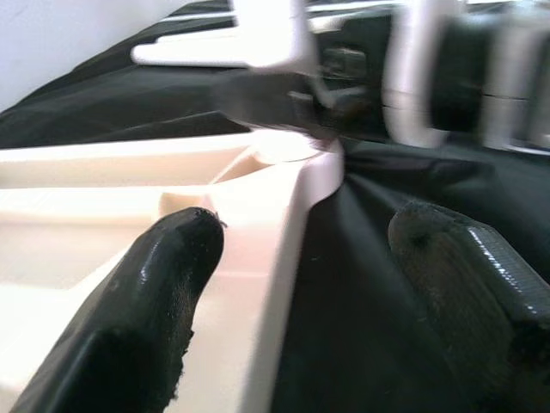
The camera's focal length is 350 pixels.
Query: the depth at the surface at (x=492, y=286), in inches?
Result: 2.4 in
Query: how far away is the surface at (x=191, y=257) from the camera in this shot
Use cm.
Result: 7.6 cm
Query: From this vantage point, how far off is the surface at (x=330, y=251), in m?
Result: 0.192 m
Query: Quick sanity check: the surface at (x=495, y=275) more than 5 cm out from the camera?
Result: Yes
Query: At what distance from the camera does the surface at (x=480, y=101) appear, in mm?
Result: 113 mm
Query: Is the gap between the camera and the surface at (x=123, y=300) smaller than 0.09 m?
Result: Yes
